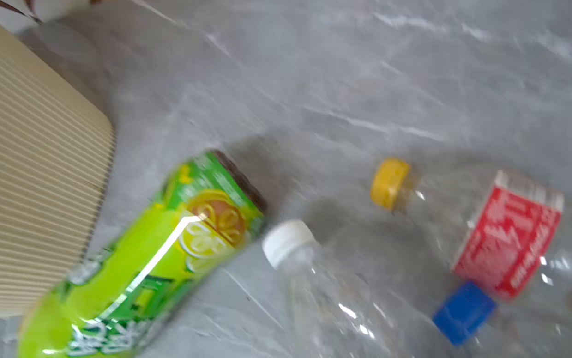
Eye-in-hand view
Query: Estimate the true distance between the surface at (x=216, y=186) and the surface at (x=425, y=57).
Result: ~19.8 cm
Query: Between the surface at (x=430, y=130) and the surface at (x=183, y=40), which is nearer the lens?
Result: the surface at (x=430, y=130)
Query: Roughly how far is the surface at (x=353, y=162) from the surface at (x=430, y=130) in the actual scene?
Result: ~6.3 cm
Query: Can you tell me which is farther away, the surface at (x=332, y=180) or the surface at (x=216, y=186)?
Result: the surface at (x=332, y=180)
